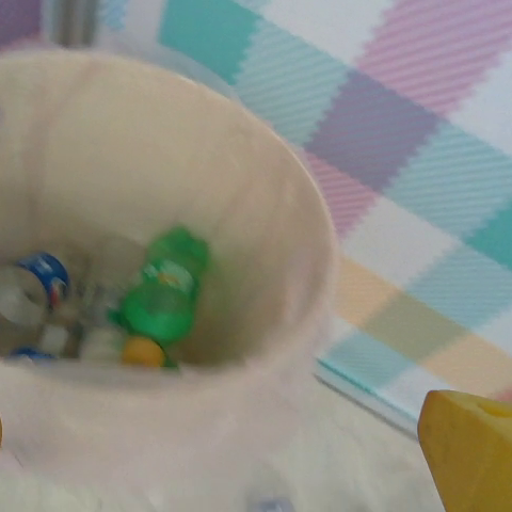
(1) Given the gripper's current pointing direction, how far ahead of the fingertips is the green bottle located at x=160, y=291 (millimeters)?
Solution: 232 millimeters
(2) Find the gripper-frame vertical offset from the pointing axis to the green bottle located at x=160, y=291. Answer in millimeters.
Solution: down by 106 millimeters
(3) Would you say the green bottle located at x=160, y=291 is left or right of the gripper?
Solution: left
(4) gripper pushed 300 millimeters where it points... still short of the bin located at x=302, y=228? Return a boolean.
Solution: false
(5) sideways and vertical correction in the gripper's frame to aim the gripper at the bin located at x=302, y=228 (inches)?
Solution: right by 2.7 inches; down by 1.6 inches
